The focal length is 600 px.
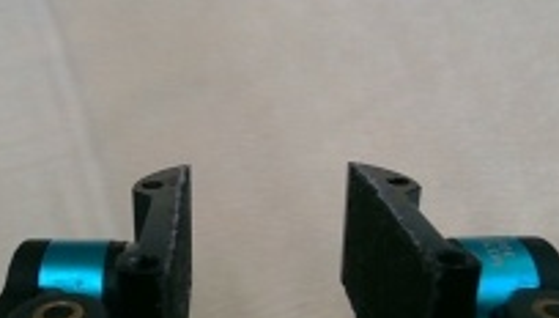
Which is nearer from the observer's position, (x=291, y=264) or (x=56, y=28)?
(x=291, y=264)

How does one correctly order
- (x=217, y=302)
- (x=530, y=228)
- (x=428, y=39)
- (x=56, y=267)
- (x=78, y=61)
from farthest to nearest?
(x=428, y=39), (x=78, y=61), (x=530, y=228), (x=217, y=302), (x=56, y=267)

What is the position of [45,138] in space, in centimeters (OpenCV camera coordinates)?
(-8.6, -0.8, 21.0)

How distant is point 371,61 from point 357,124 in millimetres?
35

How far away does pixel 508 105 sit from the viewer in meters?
0.245

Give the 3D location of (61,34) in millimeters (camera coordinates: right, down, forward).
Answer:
(-91, -52, 243)

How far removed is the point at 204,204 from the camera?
0.201m

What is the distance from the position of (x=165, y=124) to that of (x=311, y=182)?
0.058 metres

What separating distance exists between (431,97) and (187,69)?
96 mm

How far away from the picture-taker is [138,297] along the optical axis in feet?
0.229

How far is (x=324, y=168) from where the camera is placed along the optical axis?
216 millimetres

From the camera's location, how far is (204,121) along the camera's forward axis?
0.222 m

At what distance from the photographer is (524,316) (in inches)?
2.75

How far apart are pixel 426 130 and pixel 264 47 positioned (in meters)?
0.072

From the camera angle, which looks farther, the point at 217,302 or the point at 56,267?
the point at 217,302

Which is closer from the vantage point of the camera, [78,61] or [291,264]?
[291,264]

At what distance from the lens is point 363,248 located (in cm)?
10.0

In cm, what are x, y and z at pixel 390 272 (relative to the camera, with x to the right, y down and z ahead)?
(1.6, 1.7, 8.8)

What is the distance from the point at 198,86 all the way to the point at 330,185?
0.214ft

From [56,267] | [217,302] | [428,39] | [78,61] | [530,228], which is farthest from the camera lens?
[428,39]

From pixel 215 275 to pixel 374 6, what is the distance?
14.7cm

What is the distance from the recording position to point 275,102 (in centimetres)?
23.2

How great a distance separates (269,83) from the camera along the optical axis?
9.33 inches
